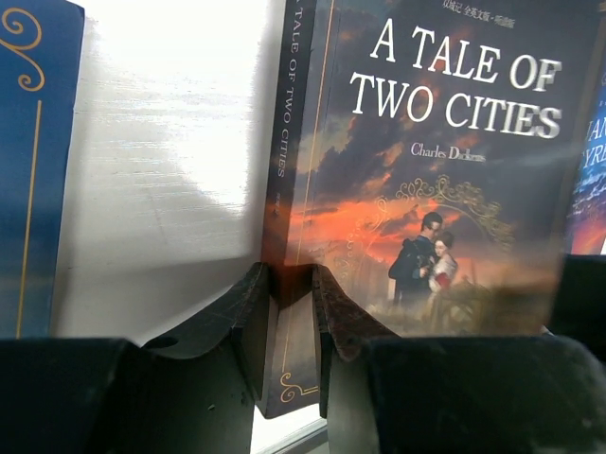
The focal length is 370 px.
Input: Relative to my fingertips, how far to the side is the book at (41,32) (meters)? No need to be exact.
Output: Left by 0.06 meters.
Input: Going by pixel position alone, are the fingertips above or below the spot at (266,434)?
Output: Above.
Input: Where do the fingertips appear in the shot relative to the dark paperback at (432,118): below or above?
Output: Below.
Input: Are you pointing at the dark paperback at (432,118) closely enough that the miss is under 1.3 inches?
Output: No.
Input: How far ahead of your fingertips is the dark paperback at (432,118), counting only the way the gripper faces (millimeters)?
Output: Approx. 43 millimeters.
